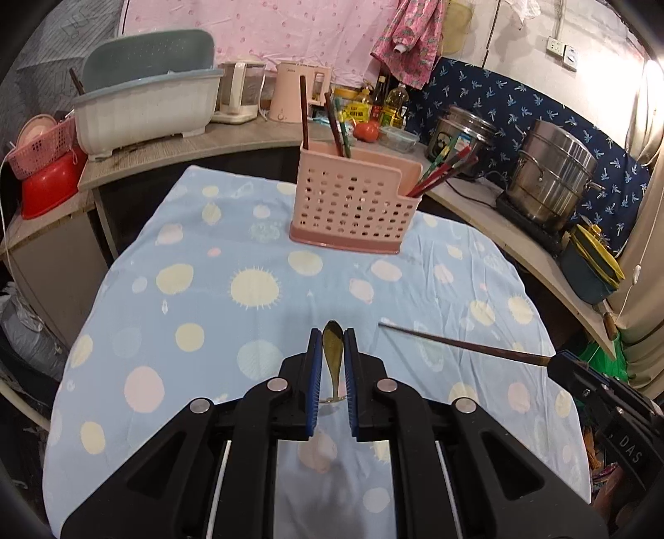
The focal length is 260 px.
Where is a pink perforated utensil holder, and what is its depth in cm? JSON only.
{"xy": [351, 205], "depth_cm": 35.2}
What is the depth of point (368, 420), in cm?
6.6
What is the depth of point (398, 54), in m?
0.886
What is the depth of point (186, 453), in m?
0.045
